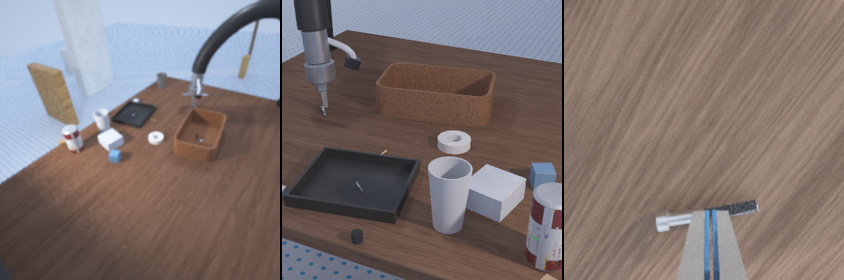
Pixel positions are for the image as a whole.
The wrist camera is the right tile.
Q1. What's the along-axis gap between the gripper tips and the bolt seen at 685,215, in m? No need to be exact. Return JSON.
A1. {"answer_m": 0.01}

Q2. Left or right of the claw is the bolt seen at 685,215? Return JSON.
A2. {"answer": "left"}

